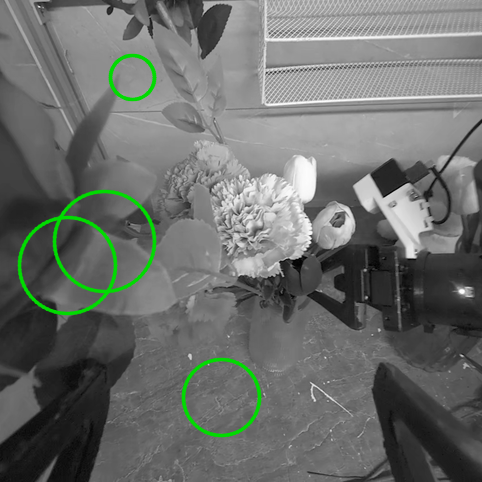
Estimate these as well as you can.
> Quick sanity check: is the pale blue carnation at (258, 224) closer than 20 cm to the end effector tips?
Yep.
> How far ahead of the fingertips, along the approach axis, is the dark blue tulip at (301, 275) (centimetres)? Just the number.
12.0
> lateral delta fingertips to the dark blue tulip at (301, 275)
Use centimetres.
4.9 right
